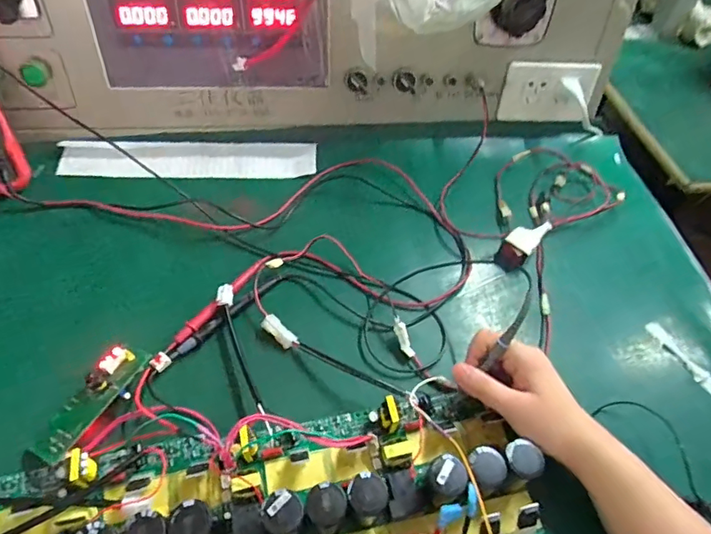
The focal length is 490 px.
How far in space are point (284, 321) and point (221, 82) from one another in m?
0.30

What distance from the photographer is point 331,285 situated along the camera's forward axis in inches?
20.26

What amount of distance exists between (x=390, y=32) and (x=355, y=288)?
0.964 feet

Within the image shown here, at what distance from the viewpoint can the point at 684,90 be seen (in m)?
0.81

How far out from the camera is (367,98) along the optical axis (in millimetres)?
607

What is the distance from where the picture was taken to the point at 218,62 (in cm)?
55.8

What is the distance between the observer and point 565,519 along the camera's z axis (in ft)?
1.28

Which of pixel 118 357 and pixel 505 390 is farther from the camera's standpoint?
pixel 118 357

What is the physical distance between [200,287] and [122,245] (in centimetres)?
9.4

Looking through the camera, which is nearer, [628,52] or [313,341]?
[313,341]

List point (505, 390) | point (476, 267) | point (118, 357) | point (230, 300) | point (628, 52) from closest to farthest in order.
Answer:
point (505, 390)
point (118, 357)
point (230, 300)
point (476, 267)
point (628, 52)

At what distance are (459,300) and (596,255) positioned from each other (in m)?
0.19

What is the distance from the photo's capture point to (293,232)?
1.803 ft

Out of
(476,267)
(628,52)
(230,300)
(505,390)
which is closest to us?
(505,390)

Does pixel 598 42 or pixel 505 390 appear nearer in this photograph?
pixel 505 390

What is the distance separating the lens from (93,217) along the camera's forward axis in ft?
1.79

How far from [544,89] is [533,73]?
0.98 inches

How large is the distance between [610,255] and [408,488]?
0.36 m

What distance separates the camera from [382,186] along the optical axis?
590 mm

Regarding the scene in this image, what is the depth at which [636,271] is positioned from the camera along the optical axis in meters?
0.54

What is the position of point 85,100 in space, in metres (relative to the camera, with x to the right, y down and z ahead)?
(-0.308, -0.190, 0.561)

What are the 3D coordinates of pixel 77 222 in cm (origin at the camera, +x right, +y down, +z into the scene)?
(-30.6, -4.9, 54.1)

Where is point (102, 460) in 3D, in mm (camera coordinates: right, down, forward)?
(-203, 155, 395)
